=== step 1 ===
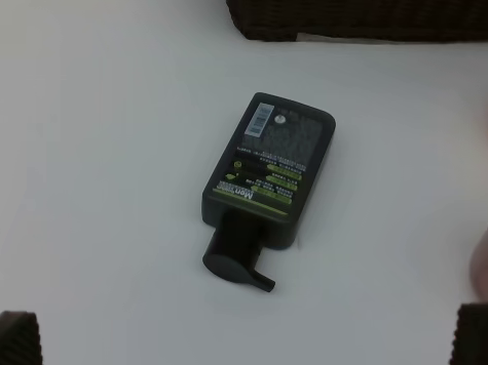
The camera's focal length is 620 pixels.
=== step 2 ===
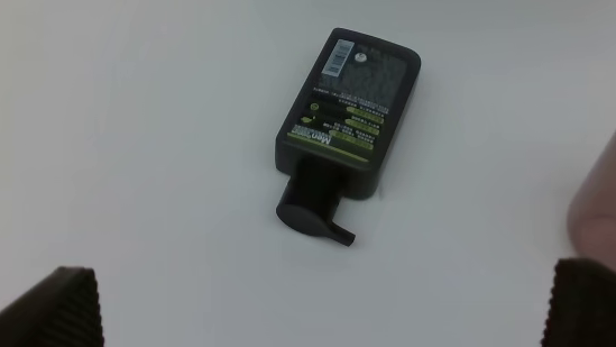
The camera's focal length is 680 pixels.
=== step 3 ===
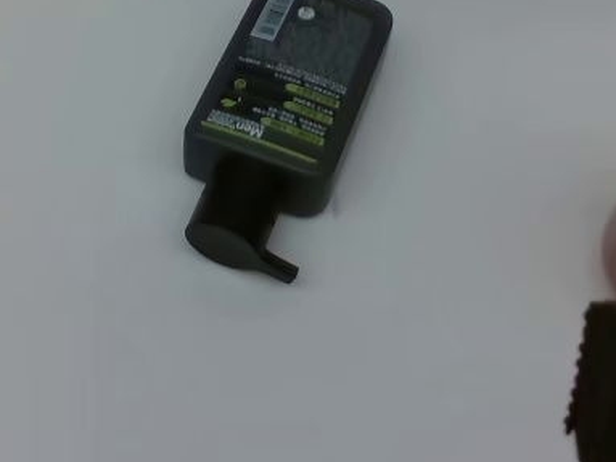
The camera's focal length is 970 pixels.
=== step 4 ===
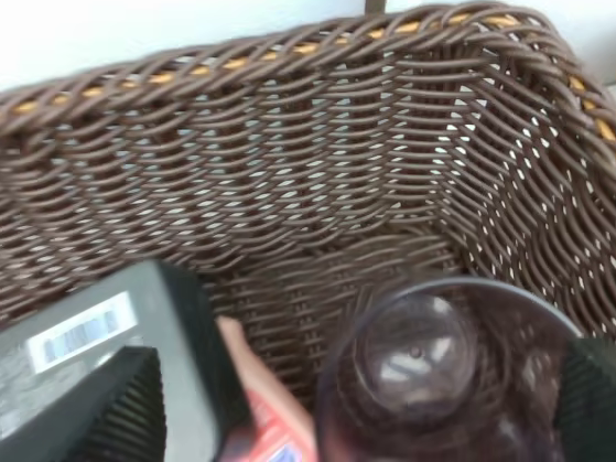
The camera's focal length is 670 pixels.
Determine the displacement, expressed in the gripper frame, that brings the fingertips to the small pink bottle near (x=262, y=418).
left 2.9 centimetres; down 7.2 centimetres; forward 6.9 centimetres
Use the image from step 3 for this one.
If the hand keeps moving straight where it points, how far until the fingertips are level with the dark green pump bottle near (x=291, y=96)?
27.4 centimetres
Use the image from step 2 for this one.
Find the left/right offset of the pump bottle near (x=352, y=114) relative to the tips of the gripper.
right 2.7 centimetres
